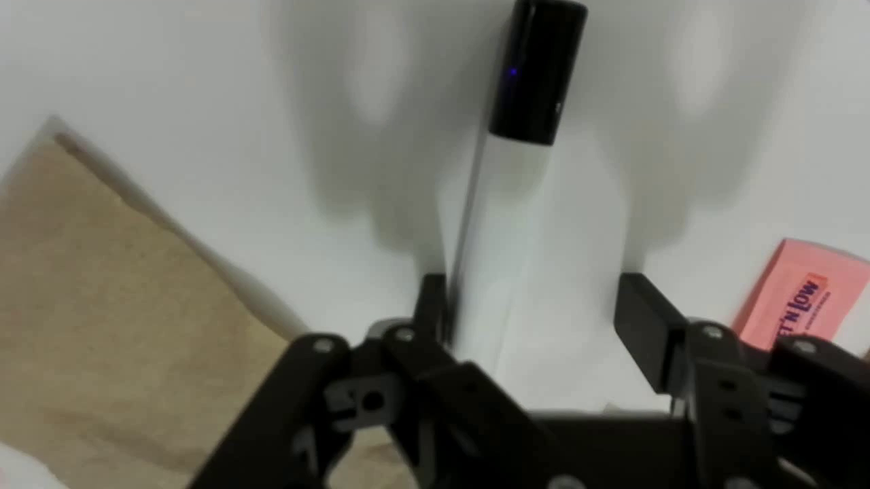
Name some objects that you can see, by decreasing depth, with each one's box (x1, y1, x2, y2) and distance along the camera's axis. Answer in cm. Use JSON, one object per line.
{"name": "pink sweetener packet", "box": [733, 239, 870, 350], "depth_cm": 16.3}
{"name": "brown paper napkin", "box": [0, 142, 286, 489], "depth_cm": 16.1}
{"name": "white marker", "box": [452, 0, 587, 374], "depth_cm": 12.2}

